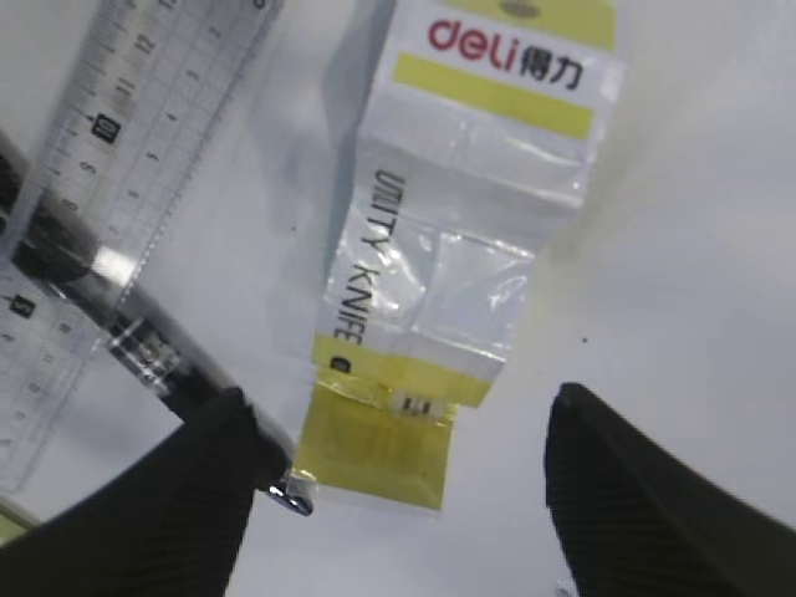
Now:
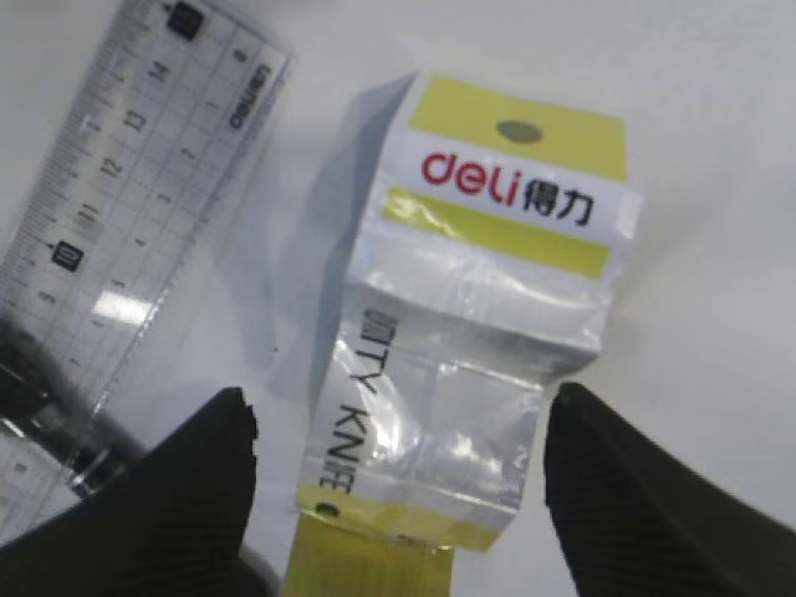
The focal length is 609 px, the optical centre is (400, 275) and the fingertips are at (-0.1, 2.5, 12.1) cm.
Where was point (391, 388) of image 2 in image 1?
[398, 252]
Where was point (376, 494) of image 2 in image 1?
[384, 344]
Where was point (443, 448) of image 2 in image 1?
[444, 304]
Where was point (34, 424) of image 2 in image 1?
[75, 290]
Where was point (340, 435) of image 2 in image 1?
[352, 290]
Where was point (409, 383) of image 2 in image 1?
[414, 249]
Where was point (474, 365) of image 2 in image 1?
[473, 233]
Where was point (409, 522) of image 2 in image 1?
[413, 378]
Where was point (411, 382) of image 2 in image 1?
[416, 248]
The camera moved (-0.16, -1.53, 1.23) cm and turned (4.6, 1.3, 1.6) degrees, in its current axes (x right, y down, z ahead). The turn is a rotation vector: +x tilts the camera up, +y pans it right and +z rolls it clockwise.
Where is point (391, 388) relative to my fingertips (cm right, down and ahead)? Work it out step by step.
Match in image 1: (398, 252)
Lens distortion: small
Without the rotation = (398, 252) rotated by (-4.6, -1.3, -1.6) degrees = (384, 301)
Shift in y = 301 − 388 = -87 px
Pixels from centre = 301 − 275 = 26 px
Depth = (focal length × move down − pixels from centre × move ahead) ÷ shift = (609 × (-1.53) − 26 × 1.23) ÷ (-87) = (-931.77 − 31.98) ÷ (-87) = -963.75 ÷ (-87) = 11.1 cm
Right of the camera = (x − centre x) × depth ÷ focal length = (391 − 400) × 11.1 ÷ 609 = -0.2 cm
Down from the camera = (y − centre y) × depth ÷ focal length = (388 − 275) × 11.1 ÷ 609 = 2.1 cm
From the fingertips = (right, down, depth) − fingertips = (-0.2, 2.1, 11.1) − (-0.1, 2.5, 12.1) = (-0.1, -0.4, -1.0) cm
Between the fingers? yes
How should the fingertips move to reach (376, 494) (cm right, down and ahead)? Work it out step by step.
Match in image 1: (384, 344)
Lens distortion: small
Without the rotation = (384, 344) rotated by (-4.6, -1.3, -1.6) degrees = (373, 395)
Shift in y = 395 − 494 = -99 px
Pixels from centre = 395 − 275 = 120 px
Depth = (focal length × move down − pixels from centre × move ahead) ÷ shift = (609 × (-1.53) − 120 × 1.23) ÷ (-99) = (-931.77 − 147.6) ÷ (-99) = -1079.37 ÷ (-99) = 10.9 cm
Right of the camera = (x − centre x) × depth ÷ focal length = (376 − 400) × 10.9 ÷ 609 = -0.4 cm
Down from the camera = (y − centre y) × depth ÷ focal length = (494 − 275) × 10.9 ÷ 609 = 3.9 cm
From the fingertips = (right, down, depth) − fingertips = (-0.4, 3.9, 10.9) − (-0.1, 2.5, 12.1) = (-0.3, 1.4, -1.2) cm
Between the fingers? yes
